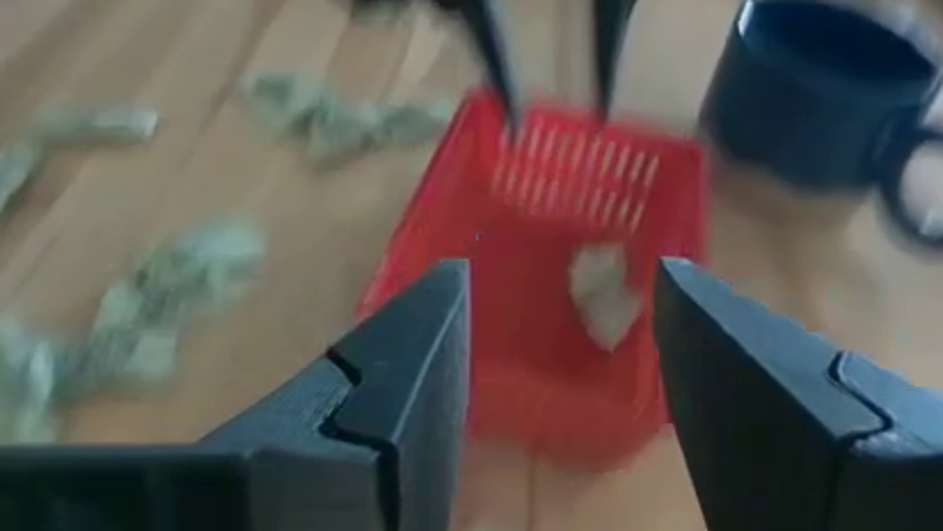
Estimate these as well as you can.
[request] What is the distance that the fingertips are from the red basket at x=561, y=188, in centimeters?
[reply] roughly 25.1 centimeters
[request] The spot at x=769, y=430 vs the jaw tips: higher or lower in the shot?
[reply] lower
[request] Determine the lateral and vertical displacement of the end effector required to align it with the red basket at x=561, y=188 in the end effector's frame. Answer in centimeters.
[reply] right 1.4 centimeters / down 7.8 centimeters
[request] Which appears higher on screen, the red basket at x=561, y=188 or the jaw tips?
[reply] the red basket at x=561, y=188
